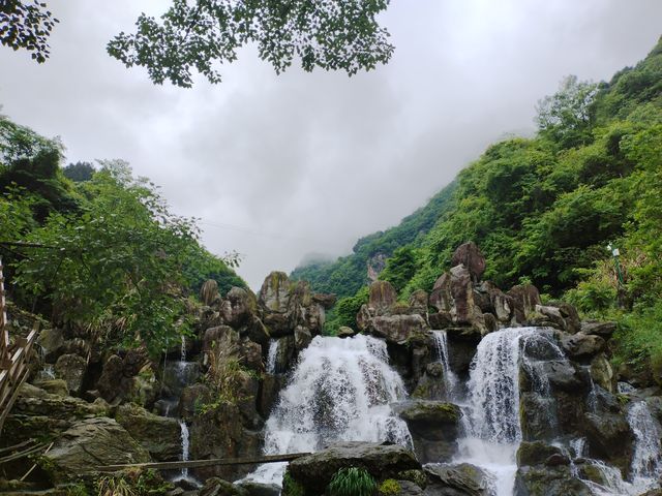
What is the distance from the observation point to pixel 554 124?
1455 inches

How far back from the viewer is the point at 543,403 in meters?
12.9

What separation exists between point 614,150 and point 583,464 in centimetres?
2237

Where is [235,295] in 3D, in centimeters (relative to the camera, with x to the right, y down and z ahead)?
(-447, 220, 2003)

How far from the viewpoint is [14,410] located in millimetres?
6961

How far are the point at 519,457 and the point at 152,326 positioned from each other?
34.7ft

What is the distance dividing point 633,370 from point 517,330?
3.76 m

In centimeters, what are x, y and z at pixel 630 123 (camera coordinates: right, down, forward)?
(1844, -768, 2639)

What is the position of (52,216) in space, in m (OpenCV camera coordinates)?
(-3.76, -0.43, 5.78)

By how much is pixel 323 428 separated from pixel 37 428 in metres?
11.3

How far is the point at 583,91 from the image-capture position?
3612 centimetres

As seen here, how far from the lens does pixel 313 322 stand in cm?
2089

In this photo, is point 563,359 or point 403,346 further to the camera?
point 403,346

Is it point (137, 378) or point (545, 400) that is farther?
point (137, 378)

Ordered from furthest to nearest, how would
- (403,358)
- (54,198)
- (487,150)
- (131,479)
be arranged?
1. (487,150)
2. (54,198)
3. (403,358)
4. (131,479)

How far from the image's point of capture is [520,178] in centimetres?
2945

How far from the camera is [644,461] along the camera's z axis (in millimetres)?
11211

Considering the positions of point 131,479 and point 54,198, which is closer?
point 131,479

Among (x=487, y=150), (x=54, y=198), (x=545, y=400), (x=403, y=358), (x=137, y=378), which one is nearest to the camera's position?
(x=545, y=400)

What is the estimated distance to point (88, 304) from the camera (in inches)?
240

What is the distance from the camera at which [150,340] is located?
5922 millimetres

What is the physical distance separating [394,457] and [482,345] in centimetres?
1066

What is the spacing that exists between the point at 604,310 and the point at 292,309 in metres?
13.9
